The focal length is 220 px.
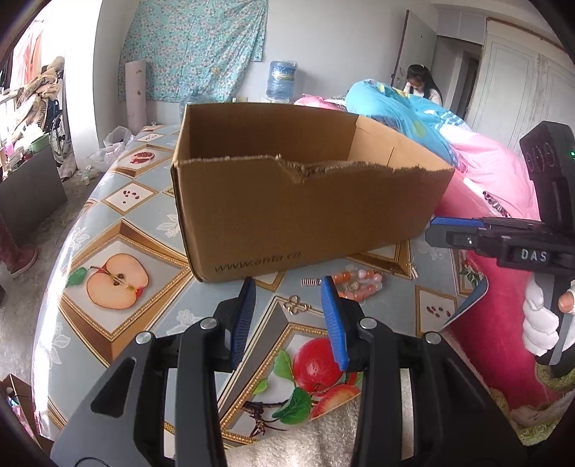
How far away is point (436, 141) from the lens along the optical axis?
0.513 m

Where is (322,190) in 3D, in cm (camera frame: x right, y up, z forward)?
(2.4, 2.7, 15.3)

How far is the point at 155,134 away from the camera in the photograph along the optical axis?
17.91 inches

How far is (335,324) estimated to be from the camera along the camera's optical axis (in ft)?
0.266

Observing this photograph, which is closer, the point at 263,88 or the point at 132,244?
the point at 132,244

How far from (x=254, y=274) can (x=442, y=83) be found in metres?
3.641

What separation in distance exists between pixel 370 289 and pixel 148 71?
7.466ft

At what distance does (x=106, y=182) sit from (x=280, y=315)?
0.343 m

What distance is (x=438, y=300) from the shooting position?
0.199 m

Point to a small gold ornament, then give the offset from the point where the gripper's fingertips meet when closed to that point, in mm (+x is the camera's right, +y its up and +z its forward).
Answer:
(297, 305), offset (7, -30, 49)

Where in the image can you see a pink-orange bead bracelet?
(359, 282)

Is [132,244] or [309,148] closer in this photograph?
[132,244]

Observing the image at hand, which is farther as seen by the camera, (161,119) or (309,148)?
(161,119)

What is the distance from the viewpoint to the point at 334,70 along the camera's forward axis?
184.2cm

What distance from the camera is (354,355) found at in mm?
64

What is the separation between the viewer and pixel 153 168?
0.318m

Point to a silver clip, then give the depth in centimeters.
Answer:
[310,282], 20.0 centimeters

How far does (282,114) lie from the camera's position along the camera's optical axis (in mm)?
312

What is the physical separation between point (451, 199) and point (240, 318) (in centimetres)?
45.8

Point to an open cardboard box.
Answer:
(306, 208)

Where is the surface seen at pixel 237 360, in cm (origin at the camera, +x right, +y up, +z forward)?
(-1.9, -4.8, 6.8)

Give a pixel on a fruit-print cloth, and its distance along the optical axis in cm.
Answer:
[119,277], 16.0 cm
